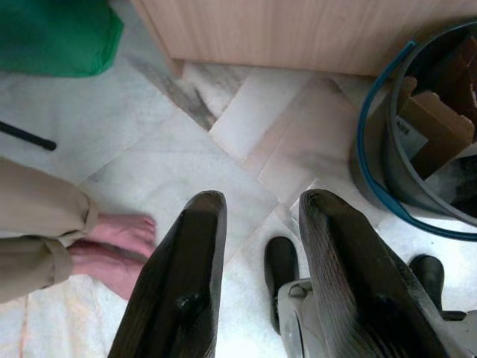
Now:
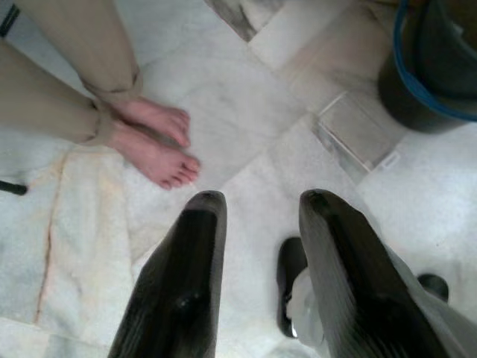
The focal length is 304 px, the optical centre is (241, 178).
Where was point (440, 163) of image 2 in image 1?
[422, 246]
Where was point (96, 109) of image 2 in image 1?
[50, 252]
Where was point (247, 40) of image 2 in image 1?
[208, 129]
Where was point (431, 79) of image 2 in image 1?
[400, 198]
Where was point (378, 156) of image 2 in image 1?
hidden
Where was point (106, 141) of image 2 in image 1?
[66, 277]
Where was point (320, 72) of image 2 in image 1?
[287, 157]
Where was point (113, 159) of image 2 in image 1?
[80, 278]
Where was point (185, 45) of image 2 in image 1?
[142, 141]
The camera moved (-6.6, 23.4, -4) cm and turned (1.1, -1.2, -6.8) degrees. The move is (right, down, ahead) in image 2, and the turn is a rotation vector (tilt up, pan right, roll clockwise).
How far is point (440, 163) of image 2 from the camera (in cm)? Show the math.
In image 1: (422, 246)
Lens distortion: small
Without the rotation = (422, 246) rotated by (-1.1, 1.2, 6.8) degrees = (422, 275)
Disparity in y = 275 − 163 = 112 px
Pixels from centre = 275 − 178 = 97 px
Depth = (focal length × move down − pixels from centre × move ahead) ÷ disparity = (304 × 23.4 − 97 × (-4)) ÷ 112 = (7113.6 − (-388)) ÷ 112 = 7501.6 ÷ 112 = 67.0 cm
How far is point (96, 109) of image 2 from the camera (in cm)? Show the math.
In image 1: (50, 252)
Lens distortion: small
Without the rotation = (50, 252) rotated by (-1.1, 1.2, 6.8) degrees = (50, 235)
Disparity in y = 235 − 109 = 126 px
Pixels from centre = 235 − 178 = 57 px
Depth = (focal length × move down − pixels from centre × move ahead) ÷ disparity = (304 × 23.4 − 57 × (-4)) ÷ 126 = (7113.6 − (-228)) ÷ 126 = 7341.6 ÷ 126 = 58.3 cm
